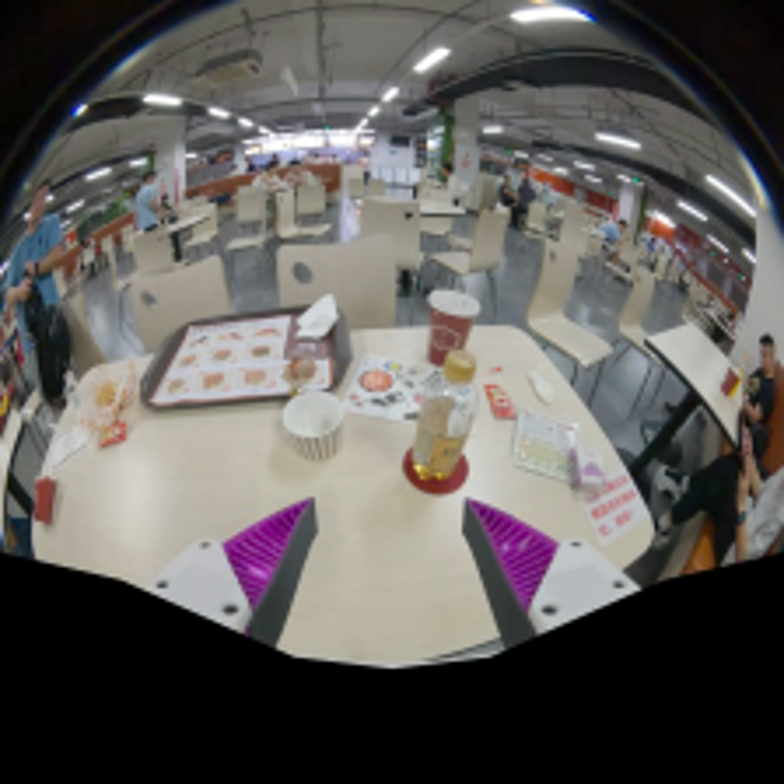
From the camera's viewpoint, the closer of the white paper cup at 313,421 and the bottle at 449,404 is the bottle.
The breadth of the bottle at 449,404 is about 5.4cm.
